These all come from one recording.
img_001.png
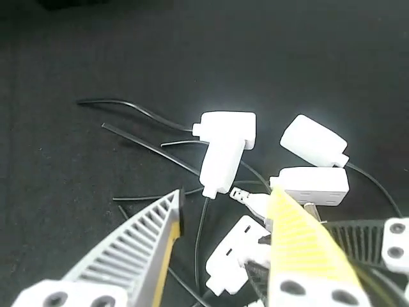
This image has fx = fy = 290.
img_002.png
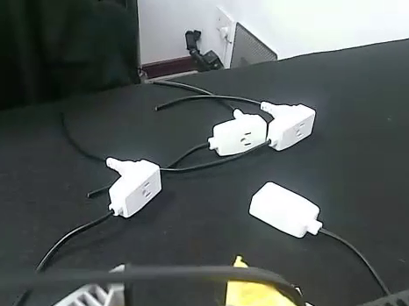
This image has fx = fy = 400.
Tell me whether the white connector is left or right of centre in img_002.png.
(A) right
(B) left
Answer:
B
